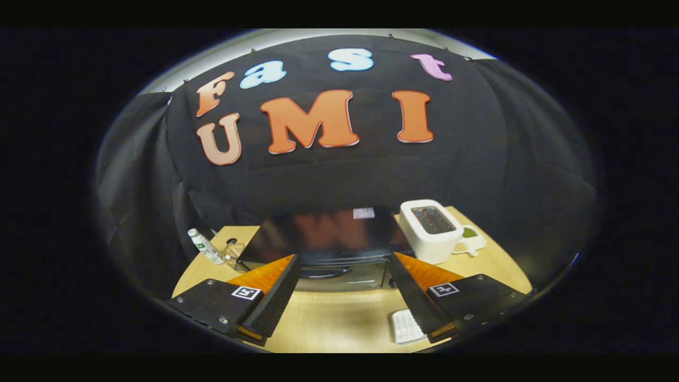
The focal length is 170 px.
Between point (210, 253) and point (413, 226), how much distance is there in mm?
664

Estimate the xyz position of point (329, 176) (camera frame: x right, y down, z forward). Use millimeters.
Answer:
(-58, -98, 695)

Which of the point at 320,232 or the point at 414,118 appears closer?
the point at 320,232

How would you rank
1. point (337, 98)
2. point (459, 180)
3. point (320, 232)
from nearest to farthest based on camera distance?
point (320, 232) → point (337, 98) → point (459, 180)

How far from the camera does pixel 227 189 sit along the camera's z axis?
0.727 meters

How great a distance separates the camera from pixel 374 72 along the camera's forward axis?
1.569 ft

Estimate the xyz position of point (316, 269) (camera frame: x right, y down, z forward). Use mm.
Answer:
(-50, 148, 286)

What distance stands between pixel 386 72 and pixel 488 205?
3.094 ft

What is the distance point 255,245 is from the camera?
34.2cm

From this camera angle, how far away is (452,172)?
67.7 cm

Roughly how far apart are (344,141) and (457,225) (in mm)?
499

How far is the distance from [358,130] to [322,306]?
65.2 centimetres

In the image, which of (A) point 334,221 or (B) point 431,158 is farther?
(B) point 431,158

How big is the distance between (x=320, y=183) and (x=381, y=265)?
501 millimetres

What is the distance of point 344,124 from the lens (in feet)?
1.918

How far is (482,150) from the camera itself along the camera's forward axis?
61.3cm

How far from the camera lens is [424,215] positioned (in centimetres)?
46.8

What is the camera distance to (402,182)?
0.706 m

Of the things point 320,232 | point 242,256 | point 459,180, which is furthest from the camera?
point 459,180

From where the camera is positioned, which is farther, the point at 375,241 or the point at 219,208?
the point at 219,208

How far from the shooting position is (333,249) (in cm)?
32.0

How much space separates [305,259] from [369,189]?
0.490 m

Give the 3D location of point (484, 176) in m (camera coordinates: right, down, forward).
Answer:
(0.727, -0.128, 0.674)
